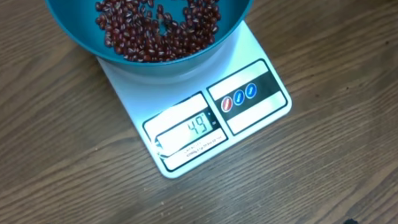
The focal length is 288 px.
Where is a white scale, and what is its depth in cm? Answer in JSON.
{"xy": [214, 112], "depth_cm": 28.9}
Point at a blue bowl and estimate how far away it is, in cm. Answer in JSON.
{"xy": [147, 19], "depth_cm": 27.5}
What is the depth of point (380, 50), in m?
0.33
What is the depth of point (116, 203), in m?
0.29
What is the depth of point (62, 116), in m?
0.30
